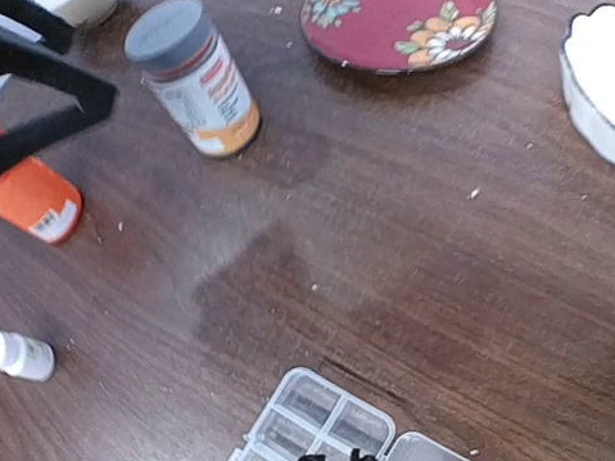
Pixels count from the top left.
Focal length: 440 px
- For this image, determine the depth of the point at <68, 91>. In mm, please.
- ~128 mm
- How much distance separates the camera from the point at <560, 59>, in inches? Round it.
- ~11 in
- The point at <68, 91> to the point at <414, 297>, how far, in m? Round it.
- ~0.20 m
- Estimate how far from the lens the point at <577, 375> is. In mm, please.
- ~196 mm
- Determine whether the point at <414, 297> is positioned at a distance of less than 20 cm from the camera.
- nope
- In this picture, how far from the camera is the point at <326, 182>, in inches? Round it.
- ~11 in
